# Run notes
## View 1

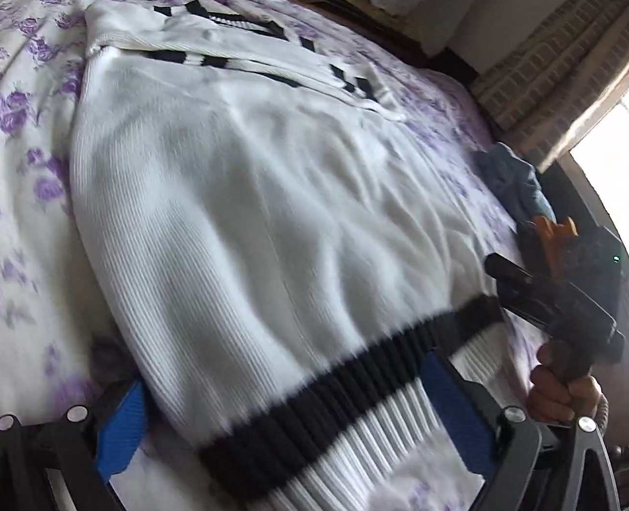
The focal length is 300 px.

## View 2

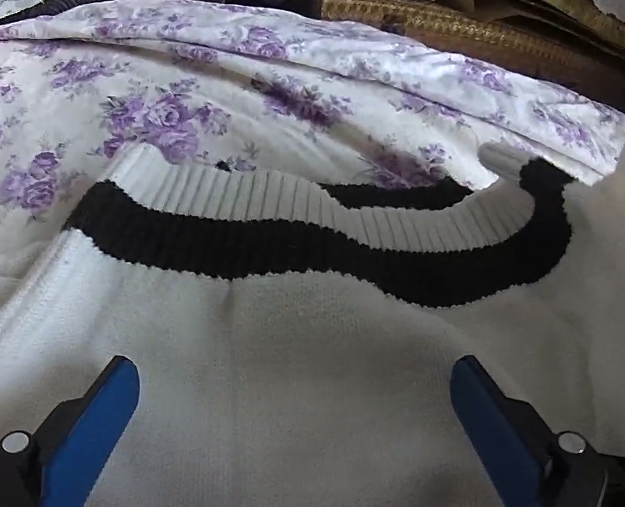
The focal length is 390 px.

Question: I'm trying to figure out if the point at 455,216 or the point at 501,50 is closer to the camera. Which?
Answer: Of the point at 455,216 and the point at 501,50, the camera is closer to the point at 455,216.

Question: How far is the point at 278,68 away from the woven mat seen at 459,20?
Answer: The straight-line distance between the point at 278,68 and the woven mat seen at 459,20 is 11.8 inches.

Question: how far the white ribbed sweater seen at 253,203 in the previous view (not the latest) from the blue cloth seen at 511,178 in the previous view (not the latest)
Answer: In the real scene, the white ribbed sweater seen at 253,203 in the previous view (not the latest) and the blue cloth seen at 511,178 in the previous view (not the latest) are separated by 20.7 inches, point to point.

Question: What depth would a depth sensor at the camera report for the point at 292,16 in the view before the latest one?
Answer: The camera is separated from the point at 292,16 in the view before the latest one by 14.9 inches.

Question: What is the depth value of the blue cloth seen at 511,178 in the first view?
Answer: The blue cloth seen at 511,178 in the first view lies at roughly 17.9 inches from the camera.

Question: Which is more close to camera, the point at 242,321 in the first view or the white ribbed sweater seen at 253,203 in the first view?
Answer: In the depth comparison of the point at 242,321 in the first view and the white ribbed sweater seen at 253,203 in the first view, the closer one is the point at 242,321 in the first view.

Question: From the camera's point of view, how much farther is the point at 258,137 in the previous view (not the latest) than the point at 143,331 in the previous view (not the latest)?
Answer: Along the depth axis, the point at 258,137 in the previous view (not the latest) lies beyond the point at 143,331 in the previous view (not the latest) by 3.3 inches.

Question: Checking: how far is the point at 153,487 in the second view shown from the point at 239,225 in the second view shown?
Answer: The distance of the point at 153,487 in the second view shown from the point at 239,225 in the second view shown is about 4.0 inches.

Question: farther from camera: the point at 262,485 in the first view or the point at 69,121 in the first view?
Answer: Between the point at 262,485 in the first view and the point at 69,121 in the first view, the object deeper in the scene is the point at 69,121 in the first view.

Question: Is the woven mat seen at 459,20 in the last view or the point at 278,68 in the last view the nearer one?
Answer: Checking the woven mat seen at 459,20 in the last view against the point at 278,68 in the last view, the one with less depth is the point at 278,68 in the last view.

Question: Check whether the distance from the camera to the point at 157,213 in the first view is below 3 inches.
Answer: No

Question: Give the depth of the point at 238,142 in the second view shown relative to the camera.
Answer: The depth of the point at 238,142 in the second view shown is 7.9 inches.

